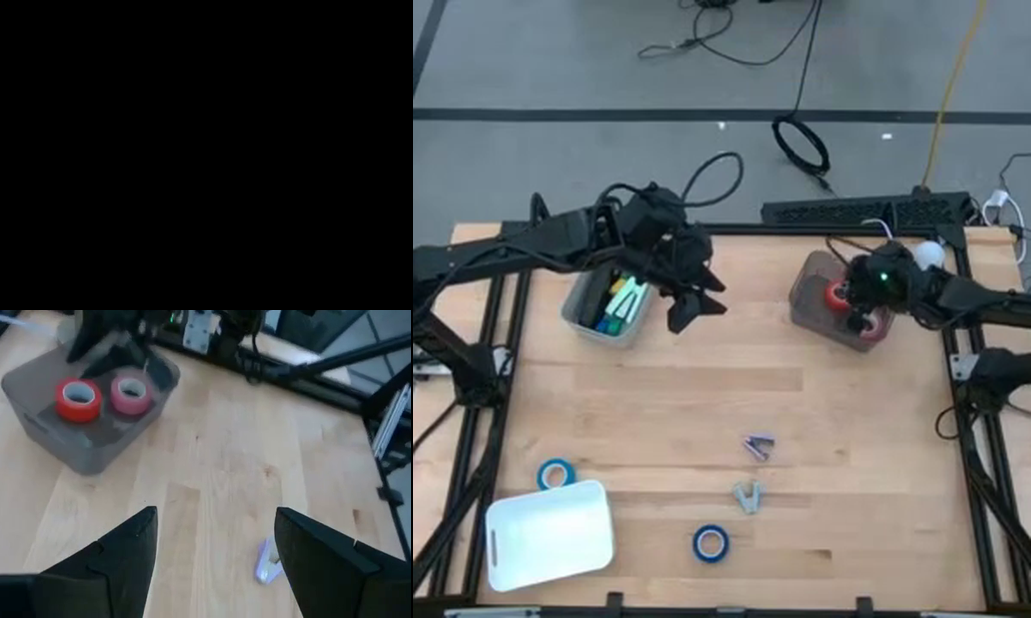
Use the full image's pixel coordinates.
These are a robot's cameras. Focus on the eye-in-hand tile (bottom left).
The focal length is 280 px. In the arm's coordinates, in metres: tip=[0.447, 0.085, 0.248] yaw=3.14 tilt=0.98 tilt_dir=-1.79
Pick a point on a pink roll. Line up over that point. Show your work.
Pink roll: pixel (129, 395)
Where the gripper would land: (131, 604)
Error right in the picture ≈ -0.042 m
Error up in the picture ≈ 0.284 m
Picture right, in the arm's axes = (cos(yaw), sin(yaw)) = (cos(3.14), sin(3.14)) = (-1.000, 0.002)
Picture up, in the arm's axes = (-sin(yaw), cos(yaw)) = (-0.002, -1.000)
Move = error right * picture right + error up * picture up = -0.042 * (-1.000, 0.002) + 0.284 * (-0.002, -1.000) = (0.041, -0.284) m
New position = tip + move = (0.447, 0.085) + (0.041, -0.284) = (0.488, -0.199) m
Distance to move = sqrt(0.041^2 + (-0.284)^2) = 0.287 m
Lined up before the move (within 0.02 m)? 0.287 >= 0.02, so no
